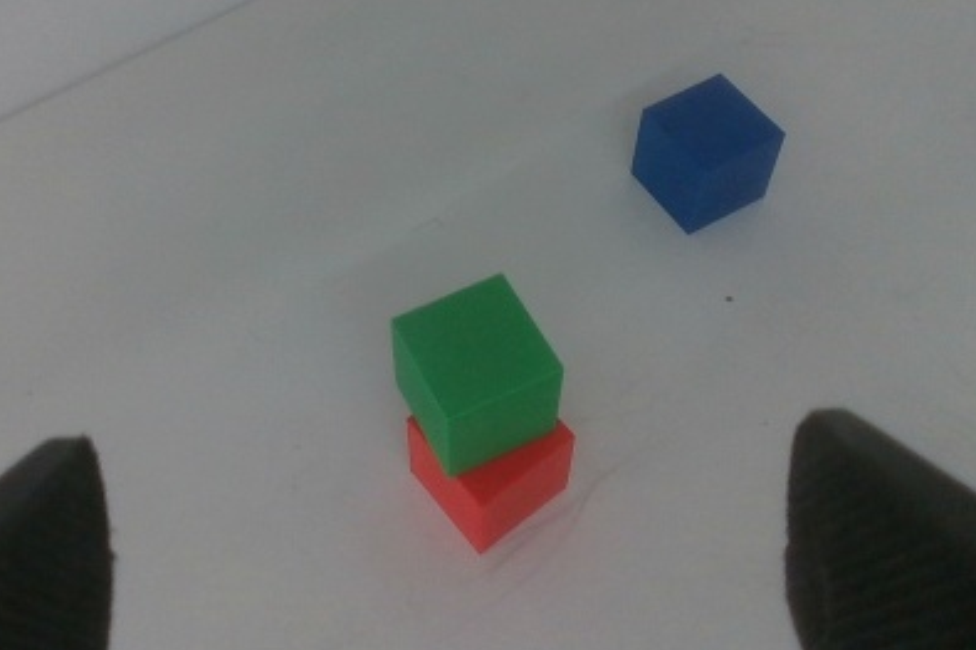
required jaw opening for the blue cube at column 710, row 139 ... 7.0 cm
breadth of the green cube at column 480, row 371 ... 5.8 cm
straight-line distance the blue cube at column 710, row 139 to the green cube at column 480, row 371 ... 20.8 cm
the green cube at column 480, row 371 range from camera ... 41.6 cm
